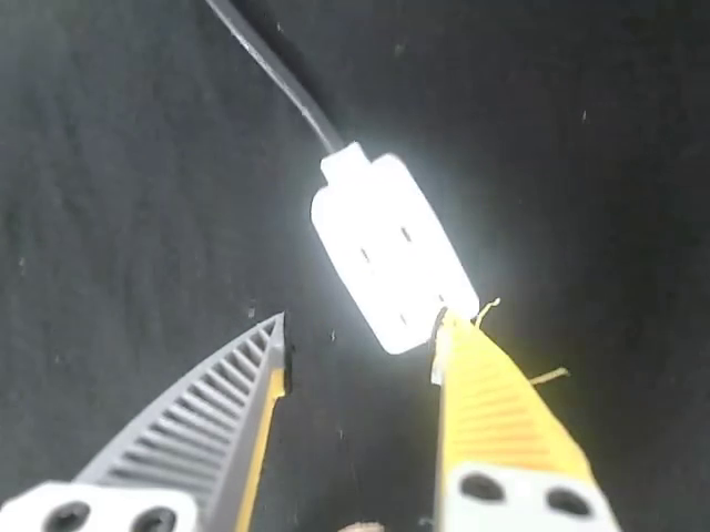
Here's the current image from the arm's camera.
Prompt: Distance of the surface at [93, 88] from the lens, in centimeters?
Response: Its depth is about 13.6 cm.

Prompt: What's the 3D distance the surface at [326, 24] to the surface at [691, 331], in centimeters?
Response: 15.2 cm or so.

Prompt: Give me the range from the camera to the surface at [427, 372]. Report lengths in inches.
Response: 6.7 in.

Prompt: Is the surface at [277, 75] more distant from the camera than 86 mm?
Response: Yep.

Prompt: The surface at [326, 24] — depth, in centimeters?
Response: Estimated at 13.3 cm.

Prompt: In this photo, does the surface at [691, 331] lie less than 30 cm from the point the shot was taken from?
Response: Yep.

